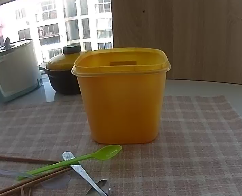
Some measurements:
> Checking: how far is the yellow bin at <123, 97> from my camera right now in cm?
30.2 centimeters
> What's the distance between the checked cloth at <204, 191> and the spot at pixel <84, 158> in cm?
18.2 centimeters
> How much extra distance from the camera does the spot at pixel <90, 146> have compared with the checked cloth at <204, 191> in cm?
10.2 centimeters
> How far is the spot at pixel <84, 158> from where the picture was taken in cm?
29.7 centimeters
> Q: distance between the yellow bin at <123, 97> and the spot at pixel <234, 26> in cm?
48.8 centimeters
> What's the range from the camera to the spot at pixel <136, 158> in cm?
32.1 centimeters
> What distance separates the spot at pixel <98, 89> from the camera in cm?
29.8 centimeters
